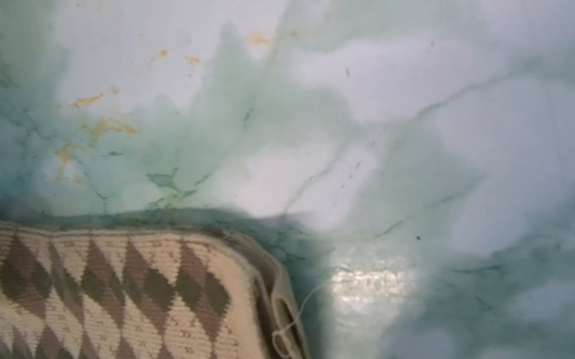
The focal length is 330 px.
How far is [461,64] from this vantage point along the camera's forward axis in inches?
2.73

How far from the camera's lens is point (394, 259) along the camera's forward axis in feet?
0.284

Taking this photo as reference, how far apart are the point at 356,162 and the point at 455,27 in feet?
0.123

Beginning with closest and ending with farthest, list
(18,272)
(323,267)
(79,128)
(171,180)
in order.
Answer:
(323,267)
(171,180)
(79,128)
(18,272)

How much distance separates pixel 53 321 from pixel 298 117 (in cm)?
16.3

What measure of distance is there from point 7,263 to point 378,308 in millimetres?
173

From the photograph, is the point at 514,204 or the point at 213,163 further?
the point at 213,163

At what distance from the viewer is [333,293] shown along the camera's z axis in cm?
10.0

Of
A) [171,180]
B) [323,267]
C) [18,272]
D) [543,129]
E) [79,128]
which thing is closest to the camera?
[543,129]

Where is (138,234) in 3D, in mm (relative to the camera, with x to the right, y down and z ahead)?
(-50, 19, 132)

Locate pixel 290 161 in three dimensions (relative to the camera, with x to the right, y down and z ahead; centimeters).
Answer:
(0.2, -0.5, 10.0)

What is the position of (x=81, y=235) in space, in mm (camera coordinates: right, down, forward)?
(-78, 22, 153)

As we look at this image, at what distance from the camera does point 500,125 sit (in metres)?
0.066

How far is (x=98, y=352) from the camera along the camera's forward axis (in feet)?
0.552

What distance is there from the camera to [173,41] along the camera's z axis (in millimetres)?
116

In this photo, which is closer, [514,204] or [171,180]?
[514,204]

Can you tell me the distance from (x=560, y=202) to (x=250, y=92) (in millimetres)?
85

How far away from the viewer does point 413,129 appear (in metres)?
0.078

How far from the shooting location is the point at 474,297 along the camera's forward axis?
0.075 m

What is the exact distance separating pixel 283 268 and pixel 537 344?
0.074m

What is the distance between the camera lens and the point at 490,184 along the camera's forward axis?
69 millimetres

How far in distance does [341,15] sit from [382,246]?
5.6cm

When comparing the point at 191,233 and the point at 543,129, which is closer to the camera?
the point at 543,129
